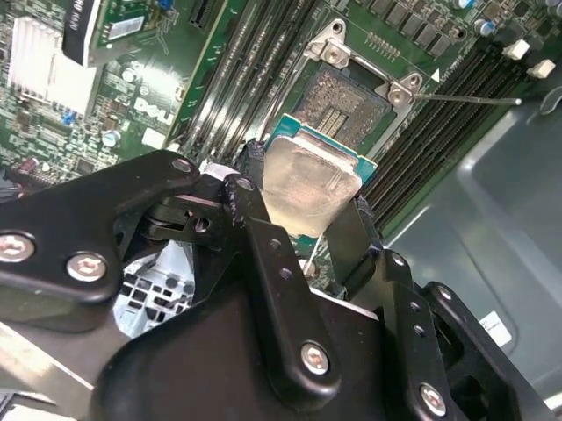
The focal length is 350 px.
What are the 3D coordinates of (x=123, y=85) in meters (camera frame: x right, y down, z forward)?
(-0.095, -0.075, 0.210)

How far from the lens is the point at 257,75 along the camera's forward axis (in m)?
0.20

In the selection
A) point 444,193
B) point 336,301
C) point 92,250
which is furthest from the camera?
point 444,193

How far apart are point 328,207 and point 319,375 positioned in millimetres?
98

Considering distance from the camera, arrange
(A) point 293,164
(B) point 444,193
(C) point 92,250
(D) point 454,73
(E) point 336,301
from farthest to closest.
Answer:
(B) point 444,193, (D) point 454,73, (A) point 293,164, (E) point 336,301, (C) point 92,250

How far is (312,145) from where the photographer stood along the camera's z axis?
0.14 m

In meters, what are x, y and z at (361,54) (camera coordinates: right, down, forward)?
(0.047, -0.088, 0.198)

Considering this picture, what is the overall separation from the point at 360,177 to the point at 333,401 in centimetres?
9.7

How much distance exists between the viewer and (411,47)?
0.642ft

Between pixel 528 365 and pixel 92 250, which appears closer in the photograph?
pixel 92 250

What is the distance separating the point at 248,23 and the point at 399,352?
179mm

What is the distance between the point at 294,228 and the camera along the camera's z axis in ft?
0.52

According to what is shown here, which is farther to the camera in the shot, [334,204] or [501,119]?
[501,119]

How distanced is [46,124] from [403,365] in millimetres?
251

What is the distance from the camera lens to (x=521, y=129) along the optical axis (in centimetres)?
20.7

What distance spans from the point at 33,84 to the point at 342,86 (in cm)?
18.2

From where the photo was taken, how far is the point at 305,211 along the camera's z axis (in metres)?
0.15

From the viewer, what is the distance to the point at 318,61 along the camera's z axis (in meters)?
0.20

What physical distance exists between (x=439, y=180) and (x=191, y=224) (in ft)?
0.65

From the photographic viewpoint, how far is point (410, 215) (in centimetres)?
25.7

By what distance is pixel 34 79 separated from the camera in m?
0.20

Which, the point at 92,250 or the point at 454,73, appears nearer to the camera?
the point at 92,250

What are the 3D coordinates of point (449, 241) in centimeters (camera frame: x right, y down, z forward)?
(10.6, 2.0, 21.6)
